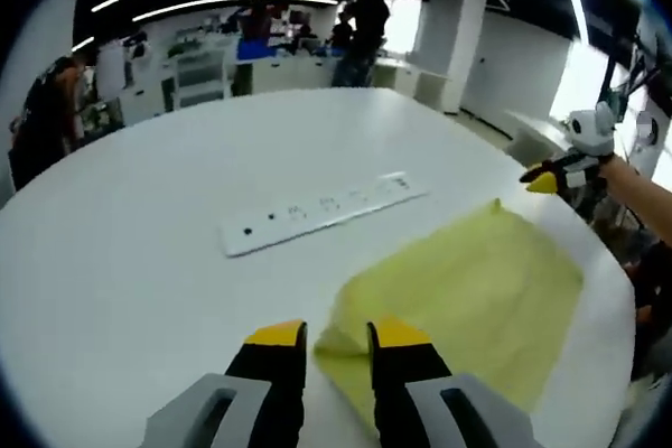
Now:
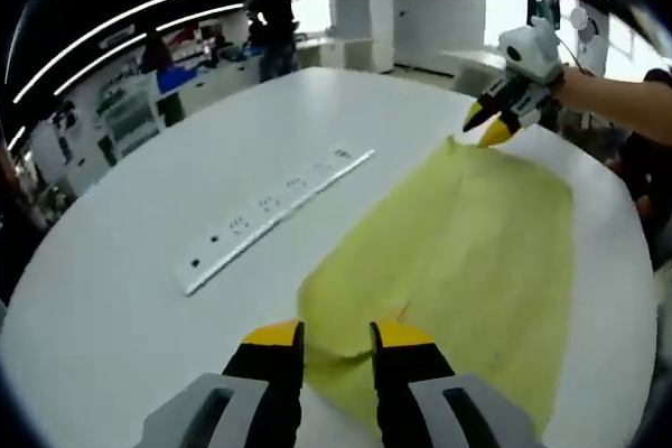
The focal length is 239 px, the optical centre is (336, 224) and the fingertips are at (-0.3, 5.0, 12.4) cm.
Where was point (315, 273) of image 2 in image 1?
[350, 284]
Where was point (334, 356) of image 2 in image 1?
[359, 350]
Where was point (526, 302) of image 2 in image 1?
[516, 362]
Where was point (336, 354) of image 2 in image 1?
[361, 349]
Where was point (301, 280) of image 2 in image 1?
[341, 286]
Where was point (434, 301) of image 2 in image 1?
[444, 335]
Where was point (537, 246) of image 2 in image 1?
[539, 319]
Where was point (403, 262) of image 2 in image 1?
[430, 295]
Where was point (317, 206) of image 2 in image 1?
[369, 222]
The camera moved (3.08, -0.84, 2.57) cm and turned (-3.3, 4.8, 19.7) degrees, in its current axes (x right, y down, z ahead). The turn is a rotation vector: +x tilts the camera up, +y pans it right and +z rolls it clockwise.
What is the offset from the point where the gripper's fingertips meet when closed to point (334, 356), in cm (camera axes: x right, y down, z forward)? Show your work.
In image 1: (359, 350)
Lens distortion: too large to triangulate
Depth ≈ 14.3 cm
Right of the camera ≈ -0.1 cm
Down from the camera ≈ 8.8 cm
From the fingertips = (right, down, depth) - fingertips = (-0.1, 8.8, 14.3) - (-0.3, 5.0, 12.4) = (0.2, 3.8, 1.9) cm
If I closed now, would that point be between the fingertips? no
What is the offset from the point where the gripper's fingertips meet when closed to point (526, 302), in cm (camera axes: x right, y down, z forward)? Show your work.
In image 1: (516, 362)
Lens distortion: too large to triangulate
Depth ≈ 15.2 cm
Right of the camera ≈ 16.8 cm
Down from the camera ≈ 6.9 cm
From the fingertips = (right, down, depth) - fingertips = (16.8, 6.9, 15.2) - (-0.3, 5.0, 12.4) = (17.1, 1.9, 2.8) cm
If I closed now, would that point be between the fingertips? no
